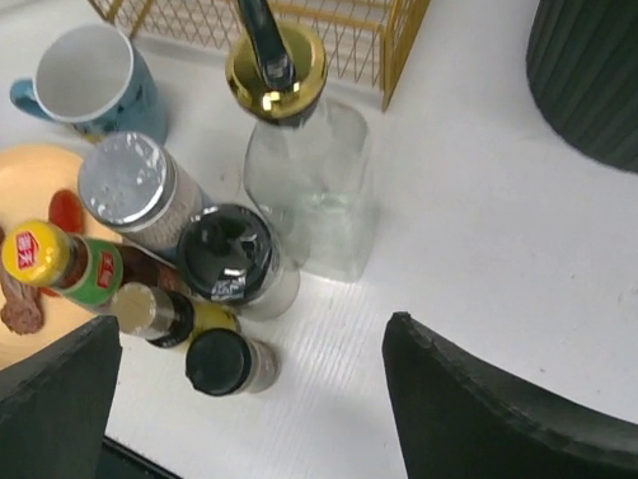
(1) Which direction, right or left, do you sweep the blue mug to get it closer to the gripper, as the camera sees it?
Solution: right
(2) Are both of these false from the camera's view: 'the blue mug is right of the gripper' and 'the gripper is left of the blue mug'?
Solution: yes
